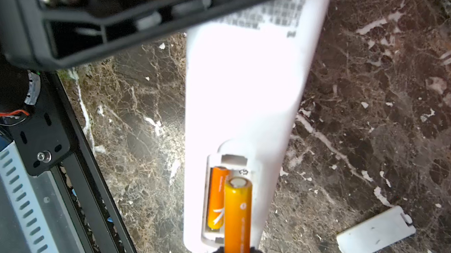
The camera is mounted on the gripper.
Starting from the middle of the photo, should the arm slide right or left to avoid the white battery cover seen at [375, 232]?
Answer: Left.
Which side of the frame should the arm head for if it wants to touch the white battery cover seen at [375, 232]: left or right?
Answer: Right.
